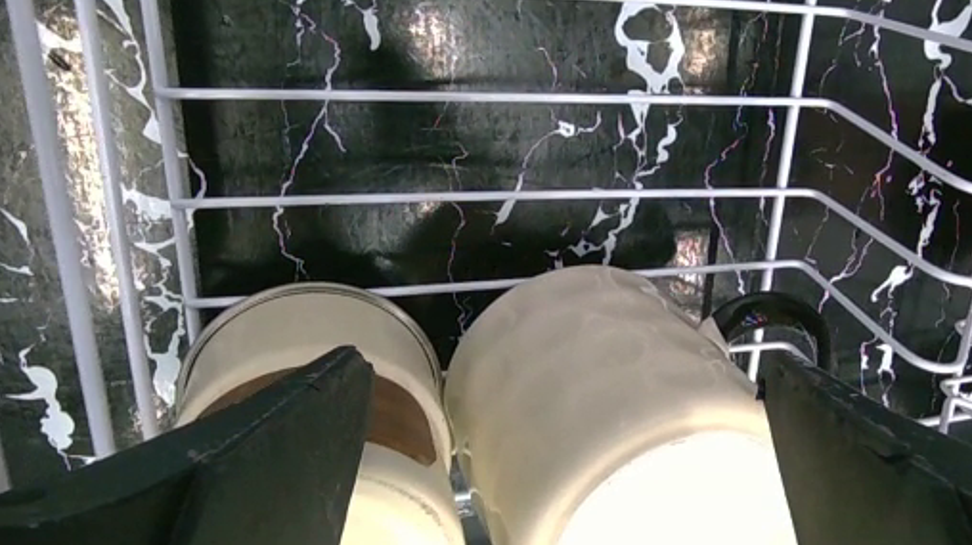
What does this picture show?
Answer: Two cream cups sit upside down by a white wire rack on a black marble-patterned surface, with dark gripper fingers reaching in from the bottom.
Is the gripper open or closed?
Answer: The gripper is open.
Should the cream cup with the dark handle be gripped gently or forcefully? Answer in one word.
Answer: Gently
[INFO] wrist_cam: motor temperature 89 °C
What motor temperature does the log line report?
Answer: The log line reports a motor temperature of 89 °C.
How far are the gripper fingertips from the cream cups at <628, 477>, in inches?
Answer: 1.3 inches from the fingertips.
